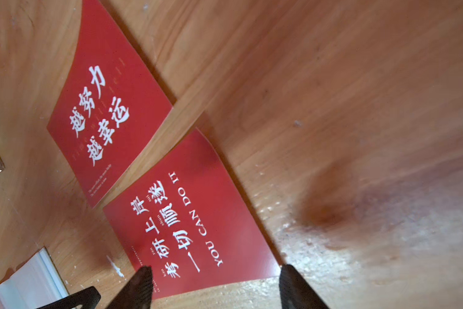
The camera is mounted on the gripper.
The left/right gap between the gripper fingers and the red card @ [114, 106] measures 79 mm left.
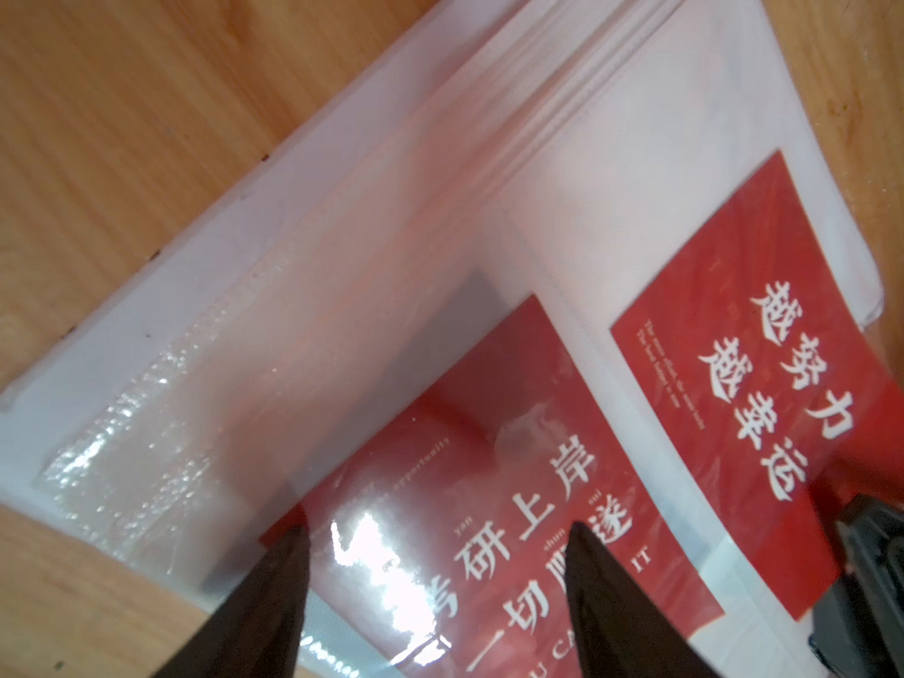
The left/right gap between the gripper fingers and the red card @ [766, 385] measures 133 mm right.
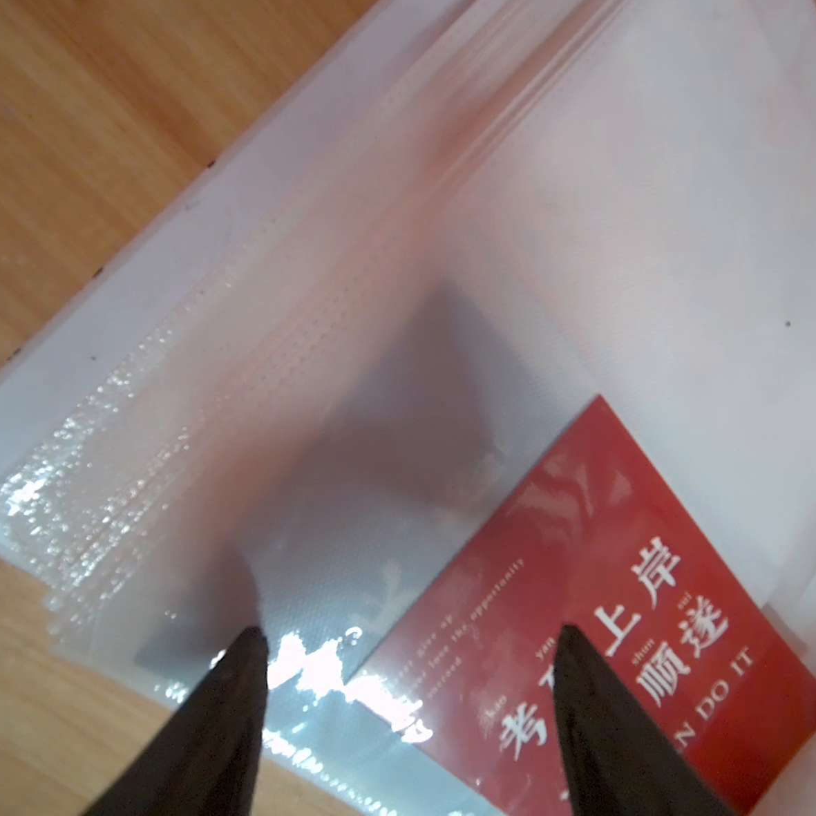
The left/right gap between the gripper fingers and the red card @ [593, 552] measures 54 mm right.
